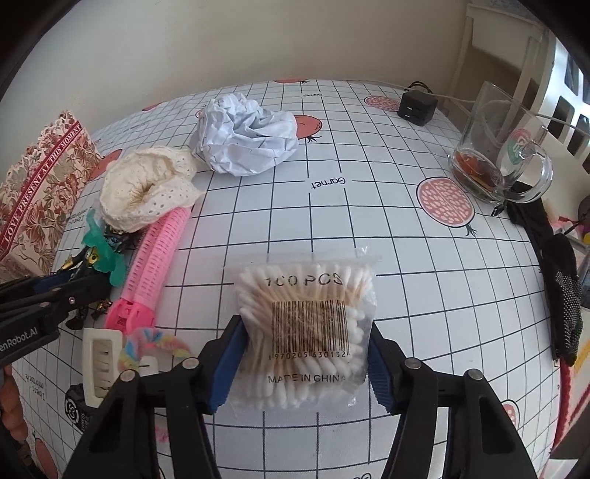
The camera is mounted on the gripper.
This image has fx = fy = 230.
How far away does the point at x=108, y=234 sit from the point where this was shot?
[1] 8.4 centimeters
[2] 11.8 centimeters
2
Seen from the camera, which is farther off, the point at x=349, y=121 or the point at x=443, y=293?
[1] the point at x=349, y=121
[2] the point at x=443, y=293
1
What's the range from the camera to the point at x=226, y=105?
[1] 13.0 centimeters
[2] 25.4 centimeters
1
Find the distance between the point at x=281, y=378 and the camera.
[1] 9.3 centimeters
[2] 5.5 centimeters
1
Please tell me the depth of the point at x=481, y=191 as seen from the camera.
[1] 4.4 centimeters
[2] 8.6 centimeters
[3] 16.9 centimeters
3
